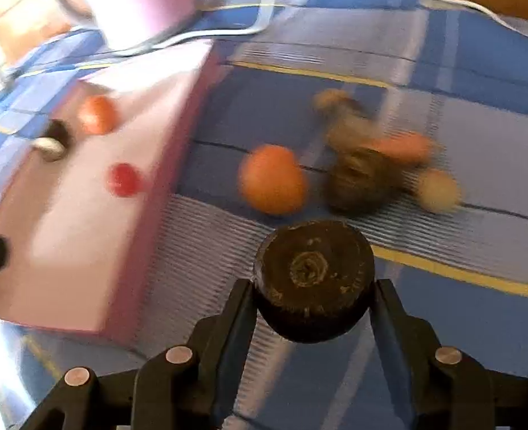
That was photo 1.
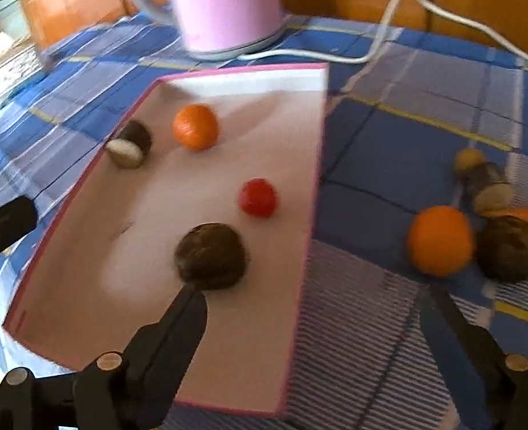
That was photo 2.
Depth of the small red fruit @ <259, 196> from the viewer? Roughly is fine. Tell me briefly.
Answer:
Roughly 22 cm.
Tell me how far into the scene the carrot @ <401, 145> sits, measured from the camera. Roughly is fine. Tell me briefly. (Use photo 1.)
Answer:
Roughly 20 cm.
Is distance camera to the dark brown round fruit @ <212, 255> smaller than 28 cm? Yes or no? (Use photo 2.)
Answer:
yes
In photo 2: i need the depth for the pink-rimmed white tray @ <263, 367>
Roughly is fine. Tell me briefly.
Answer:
It's about 17 cm away.
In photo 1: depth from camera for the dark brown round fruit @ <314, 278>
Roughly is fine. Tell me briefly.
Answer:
Its depth is about 11 cm.
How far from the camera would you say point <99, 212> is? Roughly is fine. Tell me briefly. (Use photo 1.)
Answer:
Point <99, 212> sits about 25 cm away.
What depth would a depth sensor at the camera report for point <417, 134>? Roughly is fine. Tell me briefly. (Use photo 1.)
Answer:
Its depth is about 20 cm.
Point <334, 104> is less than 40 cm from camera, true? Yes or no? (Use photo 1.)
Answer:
yes
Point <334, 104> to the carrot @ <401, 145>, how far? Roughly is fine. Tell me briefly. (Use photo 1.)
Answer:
5 cm or so.
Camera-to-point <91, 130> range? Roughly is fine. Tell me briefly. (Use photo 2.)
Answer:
About 37 cm.
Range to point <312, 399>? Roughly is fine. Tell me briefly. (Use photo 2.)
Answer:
The depth is 15 cm.
